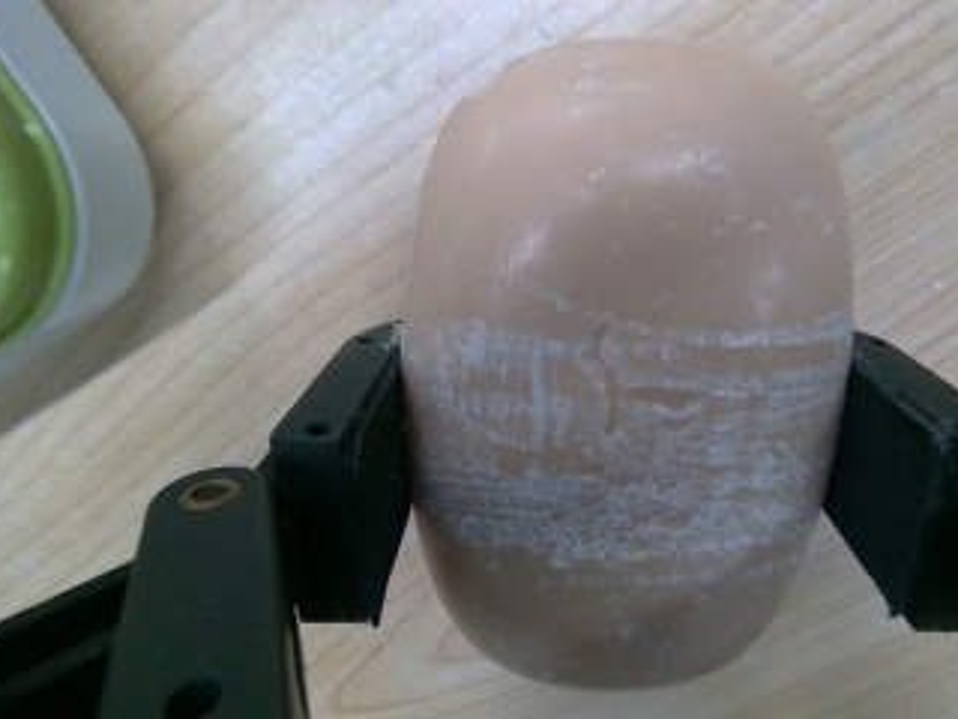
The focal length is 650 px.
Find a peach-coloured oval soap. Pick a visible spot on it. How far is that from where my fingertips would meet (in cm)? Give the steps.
Where the fingertips would meet: pixel (600, 403), depth ≈ 11.4 cm
Peach-coloured oval soap: pixel (627, 319), depth ≈ 7.1 cm
Forward = object depth − fingertip depth = 7.1 − 11.4 = -4.3 cm
Right of the fingertips ≈ -0.1 cm
Down from the fingertips ≈ -1.2 cm
Distance = √(forward² + right² + down²) = √((-4.3)² + (-0.1)² + (-1.2)²) = 4.5 cm
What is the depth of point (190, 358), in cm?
12.3
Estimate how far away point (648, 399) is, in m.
0.07
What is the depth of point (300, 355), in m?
0.12
